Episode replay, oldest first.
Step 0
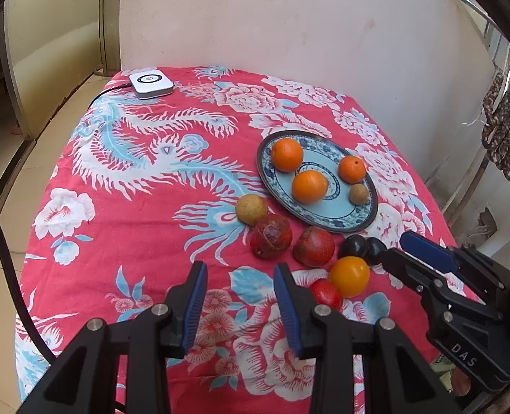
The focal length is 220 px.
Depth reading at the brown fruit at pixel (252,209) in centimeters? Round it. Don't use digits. Seventeen centimetres.
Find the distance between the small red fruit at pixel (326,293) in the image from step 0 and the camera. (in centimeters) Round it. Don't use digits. Fourteen centimetres.
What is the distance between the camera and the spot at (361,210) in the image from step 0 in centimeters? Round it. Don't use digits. Twenty-three centimetres.
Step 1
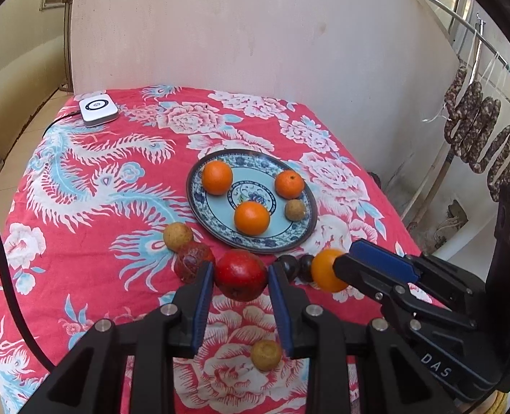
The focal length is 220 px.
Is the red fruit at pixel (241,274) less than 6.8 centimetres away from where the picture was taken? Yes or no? No.
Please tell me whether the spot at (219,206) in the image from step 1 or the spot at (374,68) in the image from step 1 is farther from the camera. The spot at (374,68) in the image from step 1.
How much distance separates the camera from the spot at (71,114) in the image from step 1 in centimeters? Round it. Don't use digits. Twenty-five centimetres.
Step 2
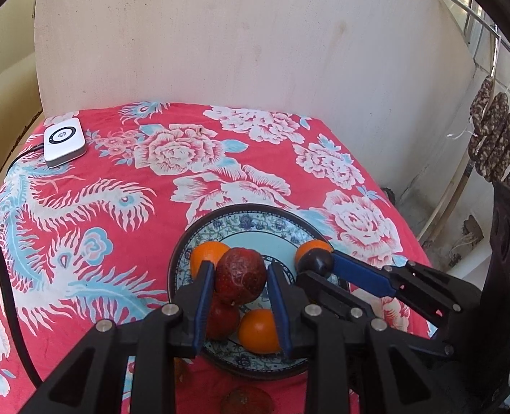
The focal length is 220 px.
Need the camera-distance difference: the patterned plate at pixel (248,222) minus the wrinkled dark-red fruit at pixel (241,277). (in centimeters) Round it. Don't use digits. Nine centimetres.
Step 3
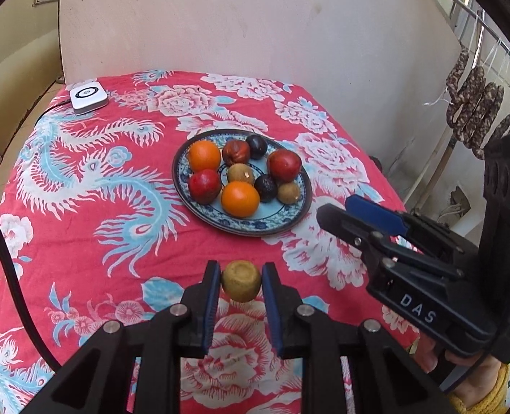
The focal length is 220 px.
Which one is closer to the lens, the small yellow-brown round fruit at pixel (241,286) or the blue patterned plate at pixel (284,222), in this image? The small yellow-brown round fruit.
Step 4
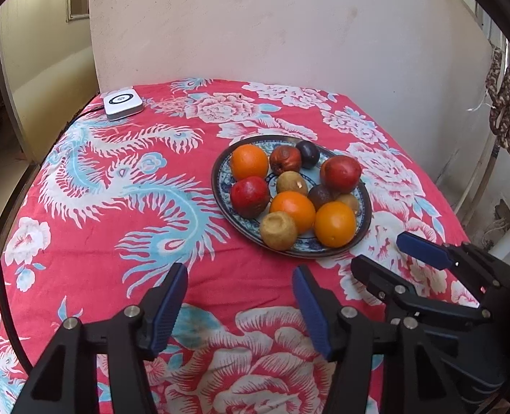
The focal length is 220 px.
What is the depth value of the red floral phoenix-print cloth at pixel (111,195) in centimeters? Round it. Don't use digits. Seventeen centimetres.
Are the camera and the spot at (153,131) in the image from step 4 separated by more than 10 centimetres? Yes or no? Yes.
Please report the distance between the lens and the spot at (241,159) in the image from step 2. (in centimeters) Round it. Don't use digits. Twenty-seven centimetres.
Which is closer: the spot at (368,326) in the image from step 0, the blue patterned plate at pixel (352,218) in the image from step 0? The spot at (368,326) in the image from step 0.
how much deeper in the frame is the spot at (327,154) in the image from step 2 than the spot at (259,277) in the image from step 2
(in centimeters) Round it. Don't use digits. Twenty-four centimetres.
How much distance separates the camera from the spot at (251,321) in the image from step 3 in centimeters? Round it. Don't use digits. Fifteen centimetres.
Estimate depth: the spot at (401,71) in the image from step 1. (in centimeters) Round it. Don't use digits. Fifty-one centimetres.
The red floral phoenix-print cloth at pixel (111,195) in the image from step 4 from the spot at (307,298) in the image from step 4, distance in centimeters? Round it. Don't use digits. Eighteen centimetres.
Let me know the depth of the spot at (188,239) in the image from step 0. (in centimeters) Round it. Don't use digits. Sixteen centimetres.
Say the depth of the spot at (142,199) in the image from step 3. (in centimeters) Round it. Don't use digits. Nineteen centimetres.
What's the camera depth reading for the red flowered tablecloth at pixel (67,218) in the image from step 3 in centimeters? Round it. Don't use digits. Fifteen centimetres.
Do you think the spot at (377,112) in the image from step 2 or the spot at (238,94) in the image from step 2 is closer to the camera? The spot at (238,94) in the image from step 2.
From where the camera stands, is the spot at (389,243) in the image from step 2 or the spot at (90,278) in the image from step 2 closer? The spot at (90,278) in the image from step 2.
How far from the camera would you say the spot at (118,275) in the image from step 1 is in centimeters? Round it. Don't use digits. Fifteen centimetres.
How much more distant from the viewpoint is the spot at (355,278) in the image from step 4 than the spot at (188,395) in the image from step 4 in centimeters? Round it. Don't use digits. Six centimetres.
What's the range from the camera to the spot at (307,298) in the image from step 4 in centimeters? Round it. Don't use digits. Ten centimetres.
